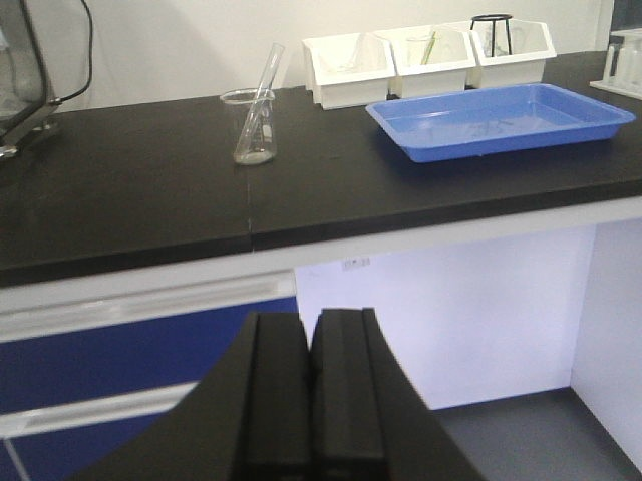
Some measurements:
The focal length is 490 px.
<question>What's the depth to the spot at pixel [351, 149], in m? Round it.</question>
<answer>about 0.76 meters</answer>
<question>ok so the spot at pixel [338, 219] and the spot at pixel [546, 312], which one is further away from the camera in this shot</question>
<answer>the spot at pixel [546, 312]</answer>
<question>If I drew a straight line from the spot at pixel [351, 149] to the spot at pixel [271, 413], how long would it be, in m? Round it.</question>
<answer>about 0.69 meters</answer>
<question>Taking the spot at pixel [264, 88] as the closer one, how much farther is the spot at pixel [423, 52], in m? Round it.</question>
<answer>about 0.29 meters</answer>
<question>Calculate the distance from the spot at pixel [197, 272] to the spot at pixel [338, 219]. (Unit: m) Round it.</question>
<answer>about 0.17 meters</answer>
